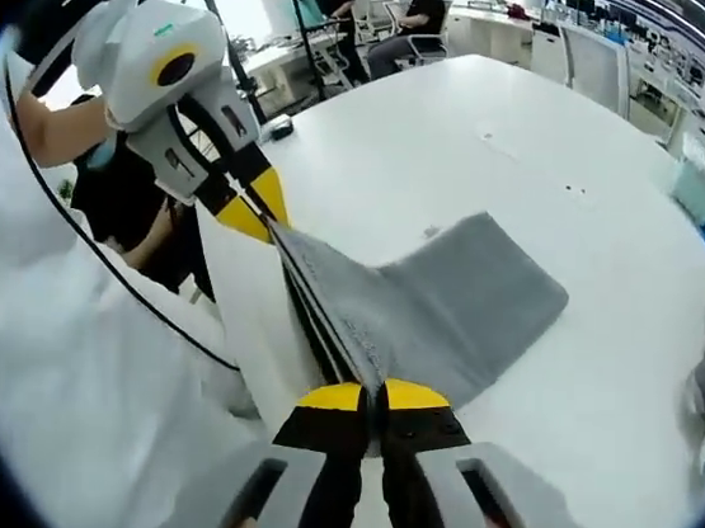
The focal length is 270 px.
[request] Which of these is closer to the viewer: the table near column 503, row 142 or the surface at column 572, row 375?
[reply] The surface at column 572, row 375.
[request] Which of these is closer to the viewer: the surface at column 489, row 78 or the towel near column 452, row 307?
[reply] The towel near column 452, row 307.
[request] Which of these is closer to the viewer: the surface at column 531, row 405 or the surface at column 390, row 107?
[reply] The surface at column 531, row 405.
[request] Which of these is closer to the viewer: the surface at column 267, row 213 or the surface at column 215, row 221?
[reply] The surface at column 267, row 213.
[request] Tell me how far into the scene the surface at column 318, row 78 sits, measured from the camera.
[reply] 172.0 centimeters.
